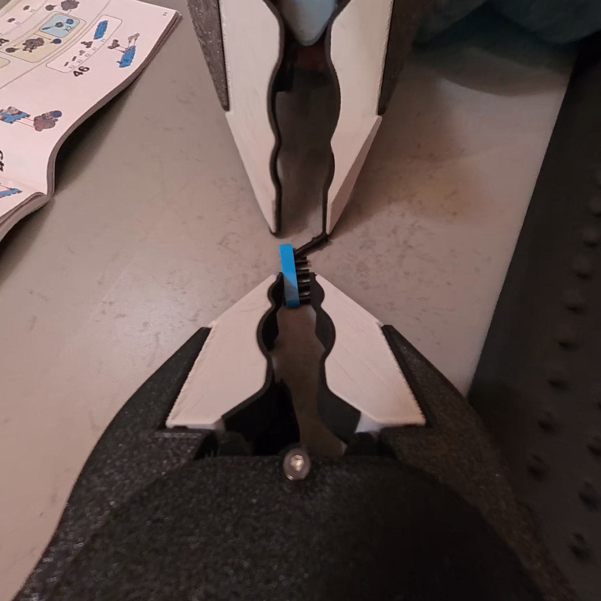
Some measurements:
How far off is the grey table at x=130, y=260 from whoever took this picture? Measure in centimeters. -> Roughly 15.5 centimeters.
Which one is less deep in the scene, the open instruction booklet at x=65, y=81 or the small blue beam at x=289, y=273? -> The small blue beam.
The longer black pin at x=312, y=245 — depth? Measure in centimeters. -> Roughly 15.8 centimeters.
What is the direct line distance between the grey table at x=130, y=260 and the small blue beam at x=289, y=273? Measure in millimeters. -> Roughly 99 millimeters.
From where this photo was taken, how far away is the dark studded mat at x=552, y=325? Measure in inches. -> Roughly 5.2 inches.
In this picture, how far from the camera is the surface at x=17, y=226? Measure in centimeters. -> Roughly 15.8 centimeters.
